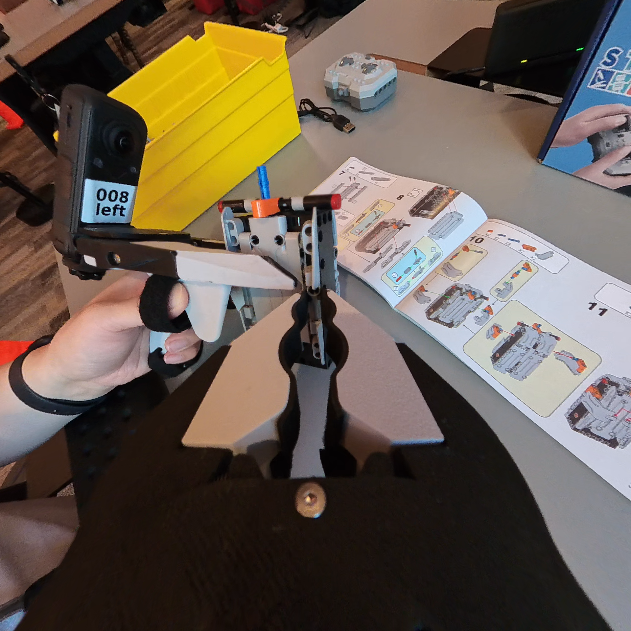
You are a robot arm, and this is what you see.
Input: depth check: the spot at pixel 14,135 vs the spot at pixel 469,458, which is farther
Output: the spot at pixel 14,135
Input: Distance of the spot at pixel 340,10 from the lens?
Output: around 2114 millimetres
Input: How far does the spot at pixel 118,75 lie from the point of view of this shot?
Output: around 1117 millimetres
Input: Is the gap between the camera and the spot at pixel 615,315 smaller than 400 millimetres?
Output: yes
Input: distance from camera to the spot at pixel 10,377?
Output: around 209 millimetres
